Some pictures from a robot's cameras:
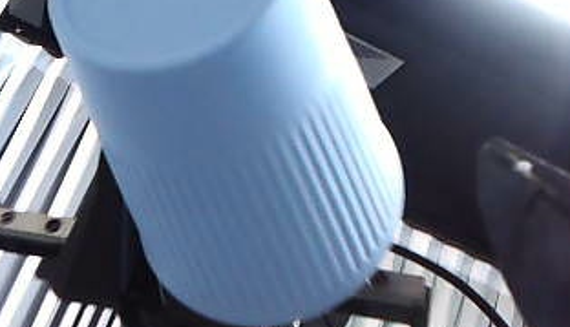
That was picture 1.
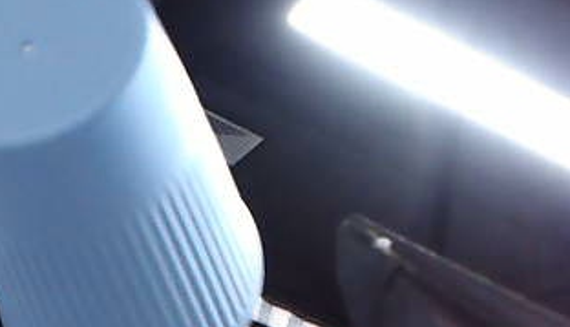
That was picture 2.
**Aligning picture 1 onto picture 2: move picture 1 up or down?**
Down.

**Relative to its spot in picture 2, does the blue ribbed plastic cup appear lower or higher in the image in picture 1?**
Higher.

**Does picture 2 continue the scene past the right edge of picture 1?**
Yes.

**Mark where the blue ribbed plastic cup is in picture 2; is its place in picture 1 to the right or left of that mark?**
Right.

